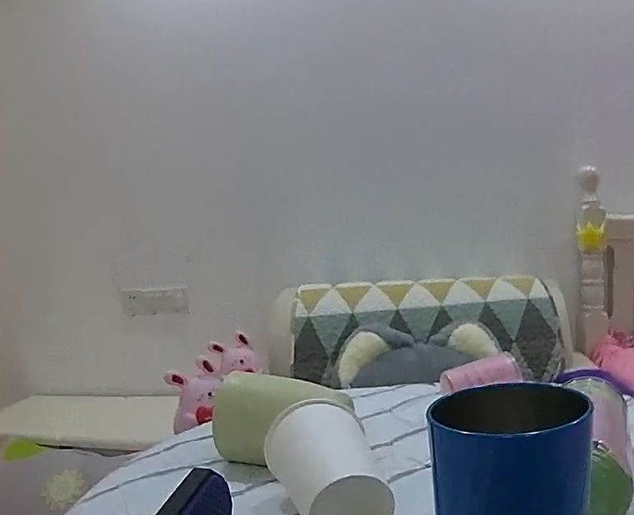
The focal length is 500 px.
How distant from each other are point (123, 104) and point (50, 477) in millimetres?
1101

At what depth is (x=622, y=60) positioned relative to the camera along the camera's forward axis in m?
1.206

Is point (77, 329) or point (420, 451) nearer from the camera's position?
point (420, 451)

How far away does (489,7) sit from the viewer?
4.192 ft

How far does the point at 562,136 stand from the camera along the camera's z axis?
4.110 feet

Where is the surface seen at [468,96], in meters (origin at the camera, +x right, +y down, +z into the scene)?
(0.396, -0.453, 1.300)

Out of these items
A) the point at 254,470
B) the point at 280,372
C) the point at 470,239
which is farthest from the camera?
the point at 470,239

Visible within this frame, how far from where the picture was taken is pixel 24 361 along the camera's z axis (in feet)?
5.365

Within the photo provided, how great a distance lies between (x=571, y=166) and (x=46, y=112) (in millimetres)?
1728

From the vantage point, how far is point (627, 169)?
48.00 inches

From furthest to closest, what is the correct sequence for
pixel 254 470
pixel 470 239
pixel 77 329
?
pixel 77 329 > pixel 470 239 > pixel 254 470

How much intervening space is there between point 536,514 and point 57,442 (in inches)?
54.17

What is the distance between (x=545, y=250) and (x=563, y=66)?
21.42 inches

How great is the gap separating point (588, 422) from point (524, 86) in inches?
52.25

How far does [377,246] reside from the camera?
1365 millimetres

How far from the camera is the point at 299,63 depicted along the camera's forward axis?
54.60 inches

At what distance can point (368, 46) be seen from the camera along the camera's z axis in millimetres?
1347

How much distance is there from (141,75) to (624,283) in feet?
5.223

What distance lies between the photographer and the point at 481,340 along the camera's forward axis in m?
1.046

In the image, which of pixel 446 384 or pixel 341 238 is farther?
pixel 341 238

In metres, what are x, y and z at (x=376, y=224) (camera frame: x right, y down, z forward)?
(0.160, -0.091, 1.363)

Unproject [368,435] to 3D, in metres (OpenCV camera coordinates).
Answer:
(0.044, 0.162, 0.439)

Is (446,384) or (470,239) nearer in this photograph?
(446,384)
